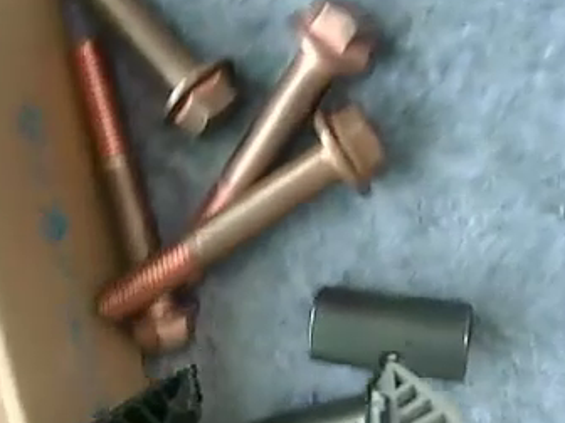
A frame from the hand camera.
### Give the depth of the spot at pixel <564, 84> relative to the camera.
around 15.6cm

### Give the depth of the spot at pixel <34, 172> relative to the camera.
around 16.5cm

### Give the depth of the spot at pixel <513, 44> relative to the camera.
around 15.7cm

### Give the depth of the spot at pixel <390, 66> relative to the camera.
around 16.6cm

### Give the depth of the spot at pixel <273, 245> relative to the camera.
around 18.4cm

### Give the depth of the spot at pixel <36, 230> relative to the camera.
around 16.2cm

